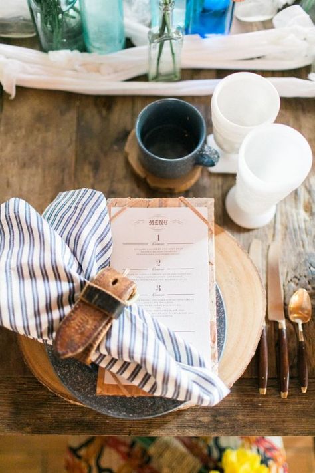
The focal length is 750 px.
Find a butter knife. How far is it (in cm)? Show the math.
Position in the image: (278, 313)
Edge pixels: (272, 243), (285, 397)
Apparent size = √((285 − 272)² + (397 − 243)²) = 155 px
Real size ≈ 21.8 cm
Depth = focal length × real size ÷ apparent size = 750 × 21.8 ÷ 155 = 105.5 cm
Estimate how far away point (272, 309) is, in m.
1.051
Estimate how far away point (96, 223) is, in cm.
95.5
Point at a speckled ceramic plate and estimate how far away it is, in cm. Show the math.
Position in the image: (123, 404)
Edge pixels: (76, 396), (222, 351)
Apparent size = √((222 − 76)² + (396 − 351)²) = 153 px
Real size ≈ 19.5 cm
Depth = focal length × real size ÷ apparent size = 750 × 19.5 ÷ 153 = 95.6 cm
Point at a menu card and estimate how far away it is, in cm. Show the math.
Position in the image: (167, 271)
Edge pixels: (146, 394), (165, 199)
Apparent size = √((165 − 146)² + (394 − 199)²) = 196 px
Real size ≈ 26.0 cm
Depth = focal length × real size ÷ apparent size = 750 × 26.0 ÷ 196 = 99.5 cm
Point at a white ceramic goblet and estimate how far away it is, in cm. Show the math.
Position in the image: (266, 173)
Edge pixels: (238, 223), (292, 129)
Apparent size = √((292 − 238)² + (223 − 129)²) = 108 px
Real size ≈ 14.8 cm
Depth = focal length × real size ÷ apparent size = 750 × 14.8 ÷ 108 = 102.8 cm
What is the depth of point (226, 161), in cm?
113.5
